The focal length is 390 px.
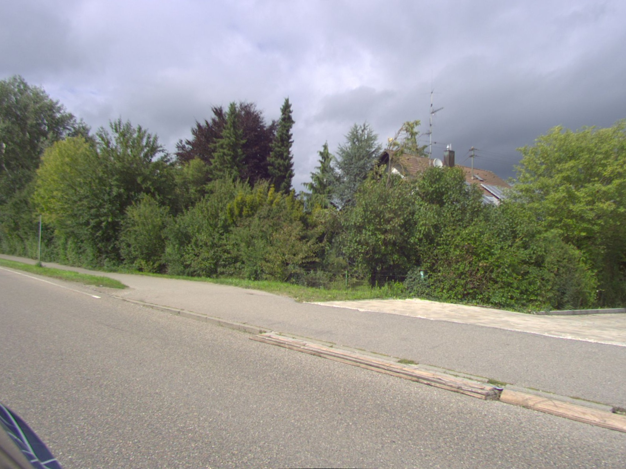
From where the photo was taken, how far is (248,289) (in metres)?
11.8

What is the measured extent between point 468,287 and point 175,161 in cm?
2926

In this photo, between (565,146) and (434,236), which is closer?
(434,236)

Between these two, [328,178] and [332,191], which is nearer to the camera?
[328,178]

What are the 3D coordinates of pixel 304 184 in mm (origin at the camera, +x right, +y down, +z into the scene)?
(-661, -3767, 30133)

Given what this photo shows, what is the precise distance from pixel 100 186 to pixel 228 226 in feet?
36.7

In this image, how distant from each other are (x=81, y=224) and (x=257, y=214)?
1354 cm

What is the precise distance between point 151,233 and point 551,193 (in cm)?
2015

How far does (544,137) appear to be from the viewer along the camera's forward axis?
14871 mm

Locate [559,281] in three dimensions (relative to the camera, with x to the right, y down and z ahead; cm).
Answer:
(780, 143, 1209)

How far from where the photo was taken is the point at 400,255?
1211 centimetres

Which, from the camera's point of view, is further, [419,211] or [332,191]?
[332,191]

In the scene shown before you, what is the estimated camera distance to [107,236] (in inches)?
1020

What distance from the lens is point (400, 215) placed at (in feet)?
40.0

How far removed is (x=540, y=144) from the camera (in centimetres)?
1672

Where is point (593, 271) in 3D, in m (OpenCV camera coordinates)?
(10.40, 1.35, 14.12)

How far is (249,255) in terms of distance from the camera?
18111mm

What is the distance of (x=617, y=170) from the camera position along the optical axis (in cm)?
1343

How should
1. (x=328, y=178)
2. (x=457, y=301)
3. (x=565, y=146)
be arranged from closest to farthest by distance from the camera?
1. (x=457, y=301)
2. (x=565, y=146)
3. (x=328, y=178)

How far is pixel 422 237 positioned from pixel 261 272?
752 centimetres

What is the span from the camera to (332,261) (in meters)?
18.5

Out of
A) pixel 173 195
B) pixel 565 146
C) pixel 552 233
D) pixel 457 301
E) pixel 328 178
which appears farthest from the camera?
pixel 173 195

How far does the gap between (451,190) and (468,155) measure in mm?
19284
